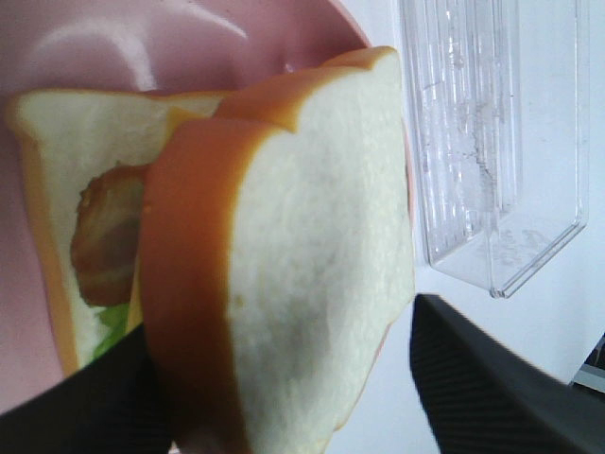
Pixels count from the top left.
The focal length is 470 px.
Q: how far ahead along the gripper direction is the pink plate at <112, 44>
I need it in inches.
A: approx. 2.3 inches
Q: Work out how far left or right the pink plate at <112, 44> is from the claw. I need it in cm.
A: 5.9 centimeters left
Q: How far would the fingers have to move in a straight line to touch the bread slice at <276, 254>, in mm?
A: approx. 43 millimeters
